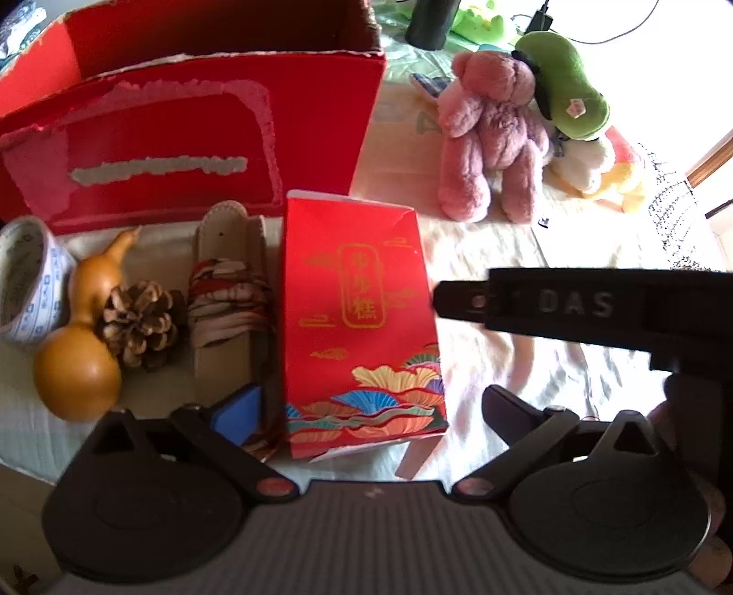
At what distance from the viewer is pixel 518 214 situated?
0.834ft

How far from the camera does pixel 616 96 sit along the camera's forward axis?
0.571m

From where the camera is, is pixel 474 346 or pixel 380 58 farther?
pixel 474 346

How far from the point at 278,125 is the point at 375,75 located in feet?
0.182

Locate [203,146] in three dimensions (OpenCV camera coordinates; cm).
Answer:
(-9.3, -8.6, 15.3)

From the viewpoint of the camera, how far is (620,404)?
24.1cm

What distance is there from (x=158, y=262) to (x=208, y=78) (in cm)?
12.6

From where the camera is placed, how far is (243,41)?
0.745ft

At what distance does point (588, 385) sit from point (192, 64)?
334 mm

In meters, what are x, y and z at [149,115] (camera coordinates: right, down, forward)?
(-0.112, -0.094, 0.122)

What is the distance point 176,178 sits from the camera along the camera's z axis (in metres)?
0.168

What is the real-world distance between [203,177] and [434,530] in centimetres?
20.4

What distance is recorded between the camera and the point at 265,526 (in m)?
0.048

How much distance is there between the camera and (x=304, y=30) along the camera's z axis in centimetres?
23.0

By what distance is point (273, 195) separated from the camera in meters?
0.205

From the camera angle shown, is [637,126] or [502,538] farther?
[637,126]

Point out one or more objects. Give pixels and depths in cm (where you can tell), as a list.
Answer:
- sandal (228, 283): 15.2 cm
- big open red container (192, 132): 14.2 cm
- gourd (77, 348)
- small red gift box (357, 320)
- tape roll (27, 279)
- pinecone (137, 322)

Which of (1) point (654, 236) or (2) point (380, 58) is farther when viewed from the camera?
(1) point (654, 236)
